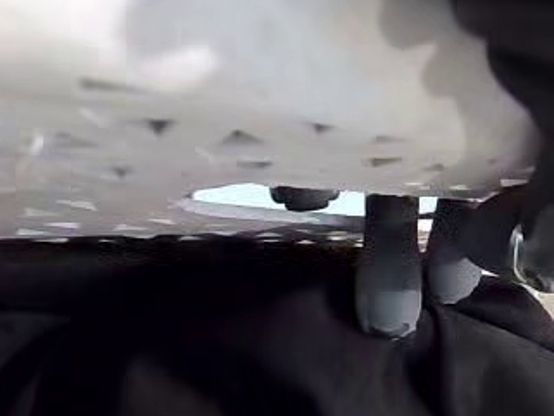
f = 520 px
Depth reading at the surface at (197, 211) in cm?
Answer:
11.8 cm
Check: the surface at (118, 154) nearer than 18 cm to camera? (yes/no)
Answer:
yes
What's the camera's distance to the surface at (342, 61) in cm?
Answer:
6.0 cm
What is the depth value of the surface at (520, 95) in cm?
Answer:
5.9 cm
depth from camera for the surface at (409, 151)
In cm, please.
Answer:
7.4 cm
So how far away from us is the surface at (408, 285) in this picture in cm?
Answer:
11.7 cm
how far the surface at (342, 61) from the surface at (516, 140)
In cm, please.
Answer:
3.2 cm
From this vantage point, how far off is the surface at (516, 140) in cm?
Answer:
7.4 cm
